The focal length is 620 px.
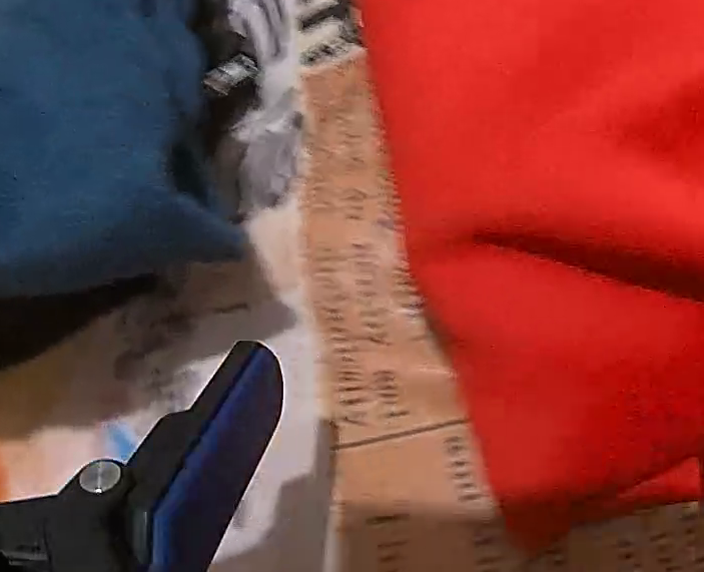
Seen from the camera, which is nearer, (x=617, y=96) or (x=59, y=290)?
(x=617, y=96)

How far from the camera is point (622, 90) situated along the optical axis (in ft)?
0.37

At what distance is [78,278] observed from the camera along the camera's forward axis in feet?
0.47

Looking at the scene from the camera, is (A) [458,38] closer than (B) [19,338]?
Yes

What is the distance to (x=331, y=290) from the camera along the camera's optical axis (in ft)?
0.61

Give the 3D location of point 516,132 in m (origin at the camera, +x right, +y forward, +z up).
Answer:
(0.034, 0.121, 0.032)

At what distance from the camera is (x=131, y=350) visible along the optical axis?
0.22 m

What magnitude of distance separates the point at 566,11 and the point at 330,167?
4.13 inches

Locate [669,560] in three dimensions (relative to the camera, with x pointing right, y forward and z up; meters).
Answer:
(0.064, 0.113, -0.063)

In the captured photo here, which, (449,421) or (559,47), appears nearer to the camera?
(559,47)

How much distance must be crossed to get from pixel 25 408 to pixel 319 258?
0.533ft

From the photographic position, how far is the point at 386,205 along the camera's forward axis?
0.19 m

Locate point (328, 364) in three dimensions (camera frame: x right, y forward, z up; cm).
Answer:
(-0.7, 17.6, -2.2)

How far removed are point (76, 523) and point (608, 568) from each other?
0.11 meters

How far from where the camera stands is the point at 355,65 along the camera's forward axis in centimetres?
22.8

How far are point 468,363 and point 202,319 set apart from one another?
0.10 metres

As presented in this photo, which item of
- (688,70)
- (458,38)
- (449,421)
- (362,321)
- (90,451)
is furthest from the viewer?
(90,451)

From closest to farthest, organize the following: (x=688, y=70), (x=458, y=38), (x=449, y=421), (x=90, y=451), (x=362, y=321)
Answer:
(x=688, y=70)
(x=458, y=38)
(x=449, y=421)
(x=362, y=321)
(x=90, y=451)

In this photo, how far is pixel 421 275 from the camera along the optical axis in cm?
13.6

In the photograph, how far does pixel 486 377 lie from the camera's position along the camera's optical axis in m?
0.13

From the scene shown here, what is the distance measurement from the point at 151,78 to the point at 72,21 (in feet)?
0.12

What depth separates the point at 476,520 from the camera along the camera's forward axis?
5.43 inches
